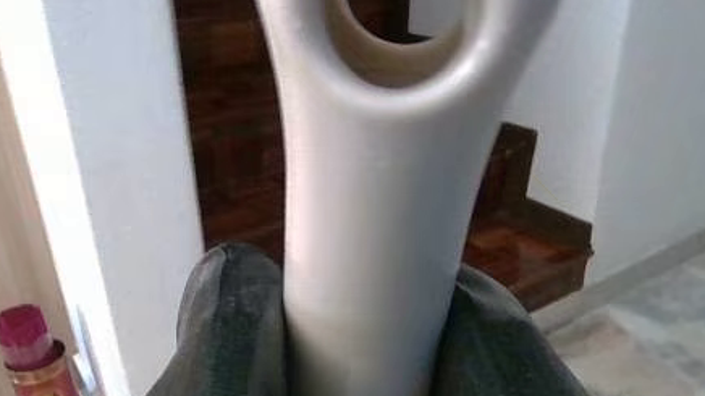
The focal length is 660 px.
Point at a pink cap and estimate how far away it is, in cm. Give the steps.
Position in the image: (23, 332)
Edges: (13, 310), (35, 363)
Apparent size = √((35 − 13)² + (363 − 310)²) = 57 px
Real size ≈ 9.0 cm
Distance from the camera = focal length × real size ÷ apparent size = 660 × 9.0 ÷ 57 = 104.2 cm
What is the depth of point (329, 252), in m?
0.069
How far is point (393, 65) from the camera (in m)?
0.063
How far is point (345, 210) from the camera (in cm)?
6.6
